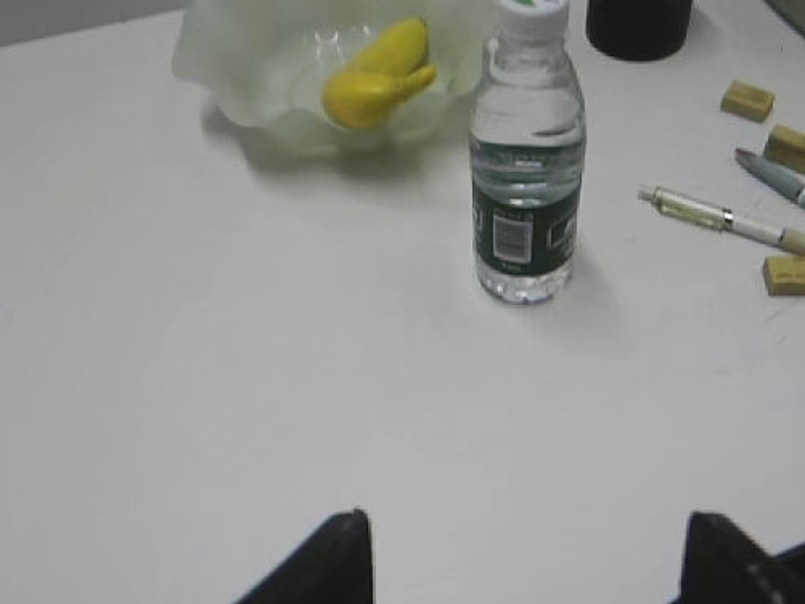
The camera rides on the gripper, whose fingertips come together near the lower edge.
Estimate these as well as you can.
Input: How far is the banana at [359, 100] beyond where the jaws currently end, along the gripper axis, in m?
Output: 0.379 m.
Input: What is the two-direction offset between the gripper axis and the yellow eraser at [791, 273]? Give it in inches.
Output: 6.3 in right; 1.8 in down.
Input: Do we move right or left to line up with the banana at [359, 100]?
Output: Left.
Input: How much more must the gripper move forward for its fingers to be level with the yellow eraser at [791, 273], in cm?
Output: 34.9 cm.
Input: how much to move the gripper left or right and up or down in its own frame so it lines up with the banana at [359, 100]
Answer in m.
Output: 0.091 m left; 0.049 m up.
